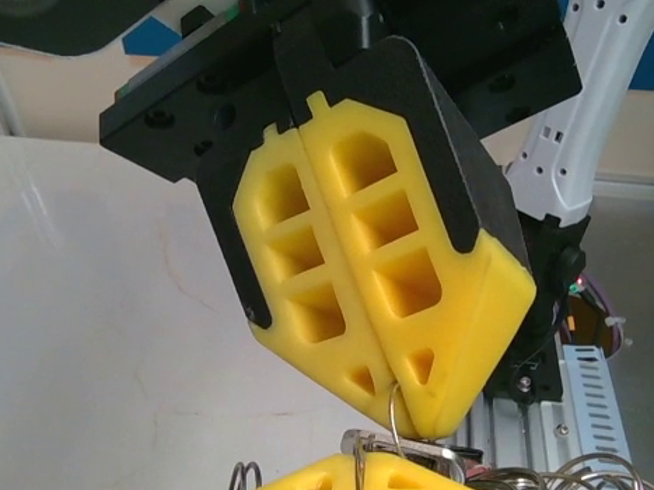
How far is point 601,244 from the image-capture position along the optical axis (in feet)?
2.125

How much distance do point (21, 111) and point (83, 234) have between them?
34.3cm

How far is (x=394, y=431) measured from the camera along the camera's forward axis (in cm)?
9.8

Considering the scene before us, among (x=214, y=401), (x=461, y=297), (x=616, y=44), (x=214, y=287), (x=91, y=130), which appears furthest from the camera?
(x=91, y=130)

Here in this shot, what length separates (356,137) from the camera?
0.100 meters

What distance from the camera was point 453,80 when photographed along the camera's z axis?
133 mm

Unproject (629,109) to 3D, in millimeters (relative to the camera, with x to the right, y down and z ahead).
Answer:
(395, -176, 709)

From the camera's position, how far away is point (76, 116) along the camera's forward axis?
881 mm

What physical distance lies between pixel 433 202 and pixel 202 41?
61 millimetres

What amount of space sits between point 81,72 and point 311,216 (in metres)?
0.846

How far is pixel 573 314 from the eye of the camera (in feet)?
1.829

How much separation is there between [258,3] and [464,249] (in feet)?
0.216

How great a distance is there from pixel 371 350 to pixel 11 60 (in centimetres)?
92.6

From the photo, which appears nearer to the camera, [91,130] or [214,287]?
[214,287]

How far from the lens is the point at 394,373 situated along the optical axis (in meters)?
0.098

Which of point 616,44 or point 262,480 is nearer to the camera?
point 616,44

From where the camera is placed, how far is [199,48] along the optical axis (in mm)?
118

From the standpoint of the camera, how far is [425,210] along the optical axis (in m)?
0.094

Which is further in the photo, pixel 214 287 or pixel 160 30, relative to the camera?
pixel 160 30

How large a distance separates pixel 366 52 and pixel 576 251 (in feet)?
1.362

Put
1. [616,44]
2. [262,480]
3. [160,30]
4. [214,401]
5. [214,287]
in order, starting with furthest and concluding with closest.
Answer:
[160,30], [214,287], [214,401], [262,480], [616,44]

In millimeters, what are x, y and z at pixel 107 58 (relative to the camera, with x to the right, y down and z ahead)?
(-312, -265, 812)

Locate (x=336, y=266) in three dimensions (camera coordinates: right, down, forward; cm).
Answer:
(0.2, 0.4, 10.3)
